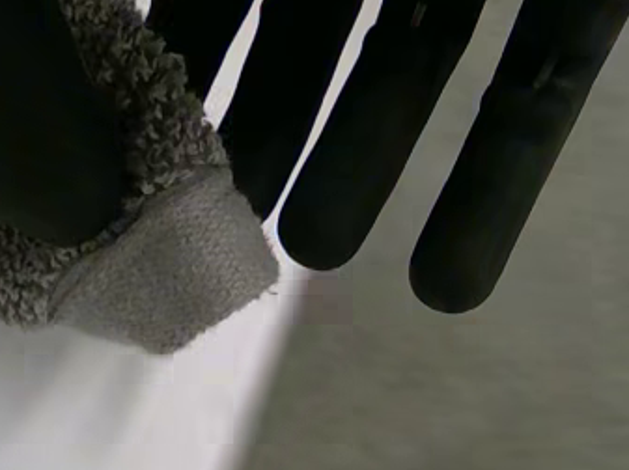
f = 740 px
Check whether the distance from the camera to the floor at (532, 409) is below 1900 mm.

yes

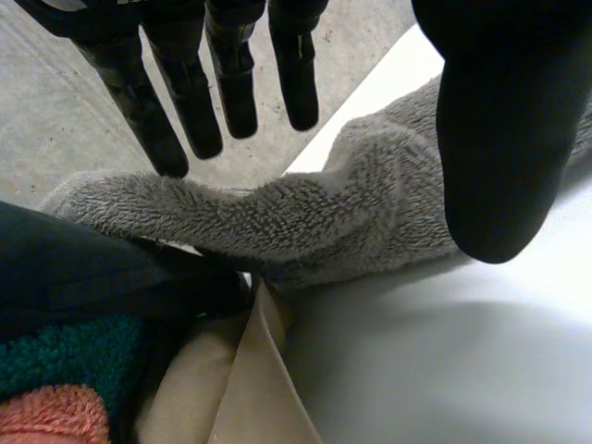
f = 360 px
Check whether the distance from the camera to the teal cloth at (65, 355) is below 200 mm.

yes

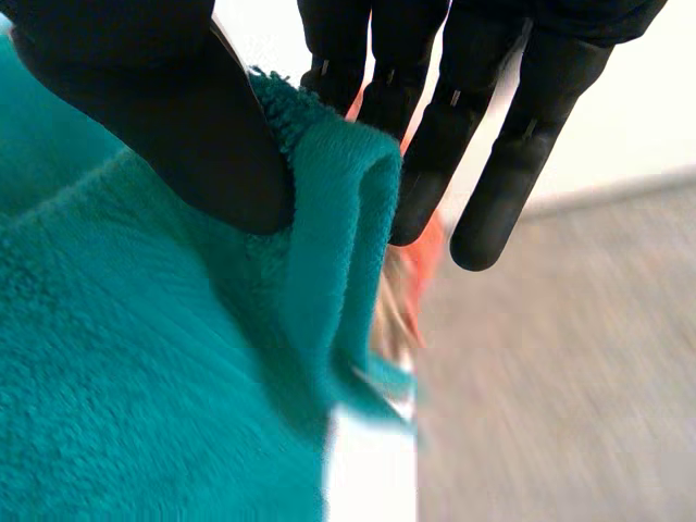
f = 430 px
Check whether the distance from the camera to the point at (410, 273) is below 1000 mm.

yes

